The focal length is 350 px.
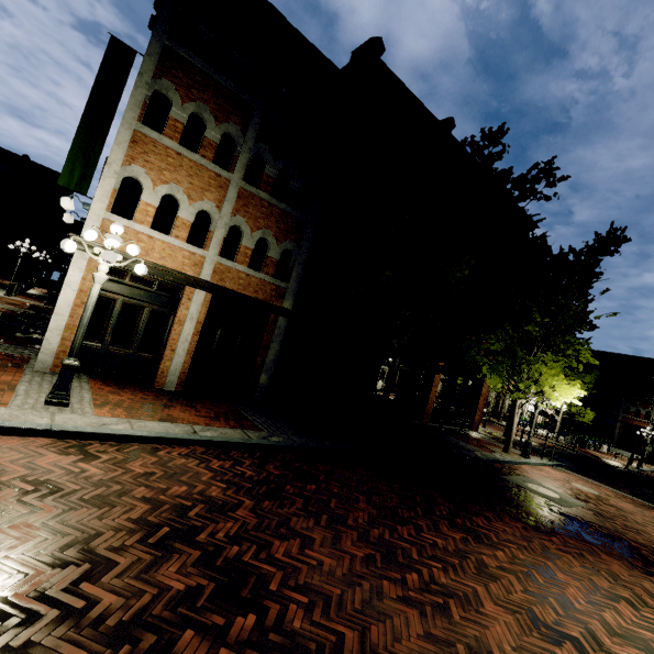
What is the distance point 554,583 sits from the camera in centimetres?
573

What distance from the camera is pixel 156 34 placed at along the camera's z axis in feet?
29.9

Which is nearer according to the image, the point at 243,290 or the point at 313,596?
the point at 313,596

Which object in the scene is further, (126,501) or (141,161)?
(141,161)

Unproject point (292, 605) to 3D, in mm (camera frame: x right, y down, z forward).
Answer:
(-346, 2860, 3677)

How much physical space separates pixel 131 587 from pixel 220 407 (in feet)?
23.0

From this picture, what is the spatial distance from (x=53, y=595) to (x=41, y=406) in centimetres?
465

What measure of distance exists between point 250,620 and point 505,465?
14180mm

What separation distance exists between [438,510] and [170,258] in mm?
9369

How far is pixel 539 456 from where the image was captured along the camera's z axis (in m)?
19.3

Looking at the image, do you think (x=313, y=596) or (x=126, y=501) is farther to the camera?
(x=126, y=501)

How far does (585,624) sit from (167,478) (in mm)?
6287

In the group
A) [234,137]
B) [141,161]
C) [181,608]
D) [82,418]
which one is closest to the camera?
[181,608]

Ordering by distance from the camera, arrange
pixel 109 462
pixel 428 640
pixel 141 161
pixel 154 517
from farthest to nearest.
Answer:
1. pixel 141 161
2. pixel 109 462
3. pixel 154 517
4. pixel 428 640

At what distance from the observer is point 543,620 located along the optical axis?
4637 millimetres

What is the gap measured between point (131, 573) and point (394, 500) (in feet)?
16.9

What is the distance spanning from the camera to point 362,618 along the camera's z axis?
148 inches

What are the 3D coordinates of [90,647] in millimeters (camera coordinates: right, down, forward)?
(-1764, 2396, 2701)

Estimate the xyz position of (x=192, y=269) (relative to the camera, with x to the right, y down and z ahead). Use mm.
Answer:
(-3980, -1718, 10526)

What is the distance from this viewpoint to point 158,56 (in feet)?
30.2

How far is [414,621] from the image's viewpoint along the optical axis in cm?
394

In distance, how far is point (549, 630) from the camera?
446cm

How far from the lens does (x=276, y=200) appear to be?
11.7 meters
